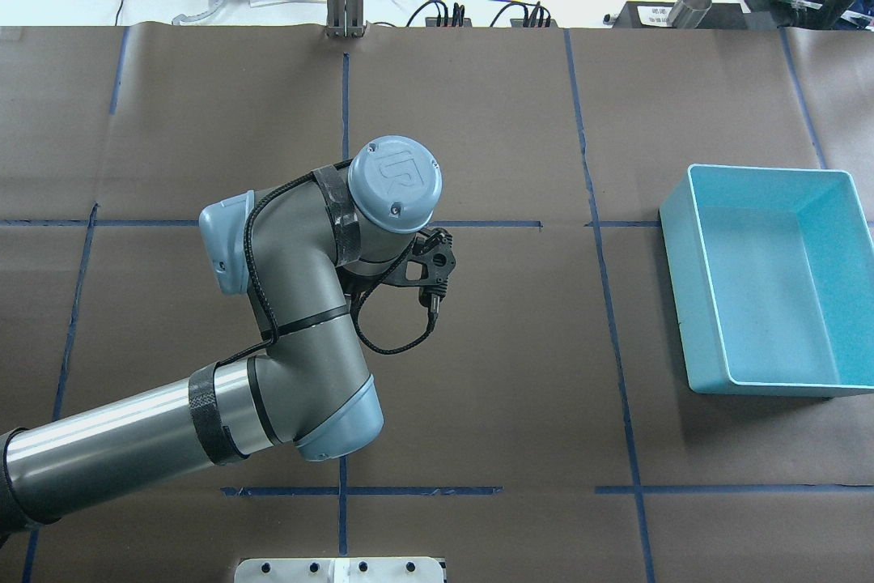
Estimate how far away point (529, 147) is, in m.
0.95
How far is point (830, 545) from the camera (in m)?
0.74
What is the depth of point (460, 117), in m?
0.97
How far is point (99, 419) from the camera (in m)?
0.44
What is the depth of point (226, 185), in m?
0.92
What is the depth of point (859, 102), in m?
0.98
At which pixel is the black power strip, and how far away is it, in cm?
(430, 14), 118.3 cm
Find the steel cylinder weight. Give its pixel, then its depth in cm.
(685, 14), 107.6 cm
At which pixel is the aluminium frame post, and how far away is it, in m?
(345, 19), 0.992 m
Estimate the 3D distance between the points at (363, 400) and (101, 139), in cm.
74.9
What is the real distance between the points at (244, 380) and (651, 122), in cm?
87.4
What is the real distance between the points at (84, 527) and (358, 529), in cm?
35.7
